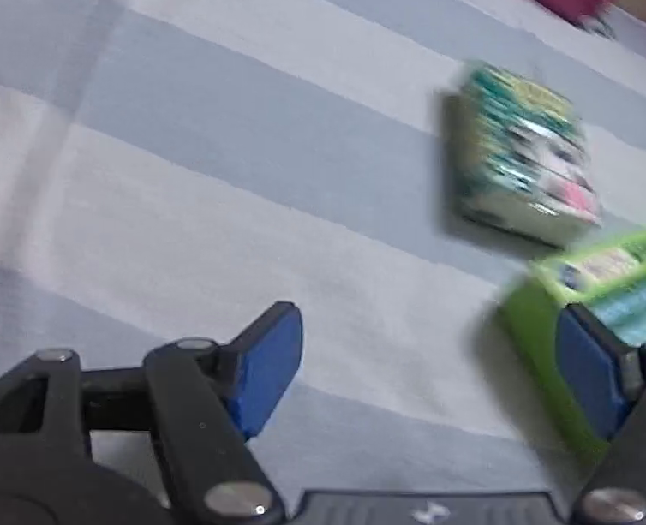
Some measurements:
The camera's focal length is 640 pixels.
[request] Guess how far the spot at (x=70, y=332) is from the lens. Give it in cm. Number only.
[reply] 16.3
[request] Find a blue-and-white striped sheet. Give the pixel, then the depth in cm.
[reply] (x=56, y=28), 21.1 centimeters
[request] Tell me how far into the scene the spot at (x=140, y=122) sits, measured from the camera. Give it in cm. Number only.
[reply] 20.5
